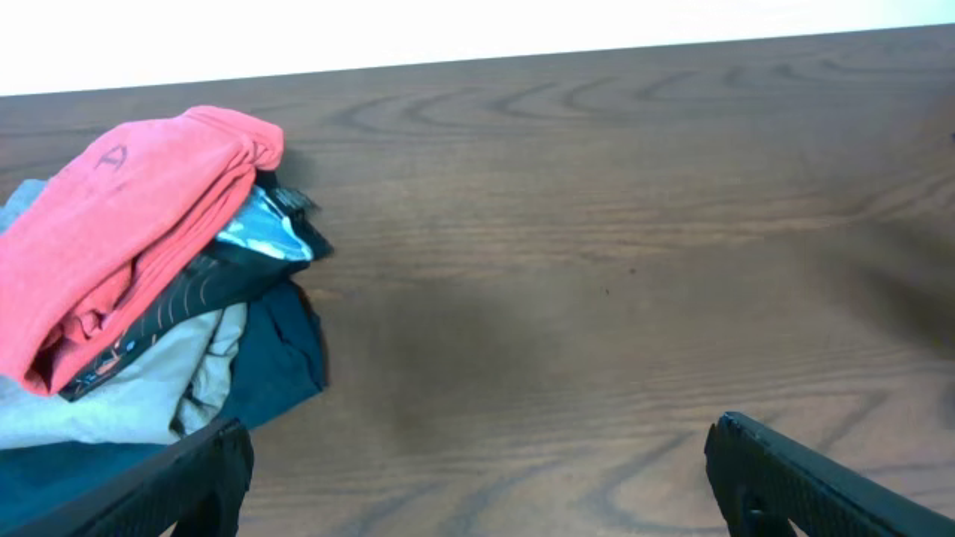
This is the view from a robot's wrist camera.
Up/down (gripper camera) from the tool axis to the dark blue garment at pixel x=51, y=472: down
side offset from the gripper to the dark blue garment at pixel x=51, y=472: 30.1 centimeters to the left
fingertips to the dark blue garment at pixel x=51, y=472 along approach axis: 16.8 centimeters
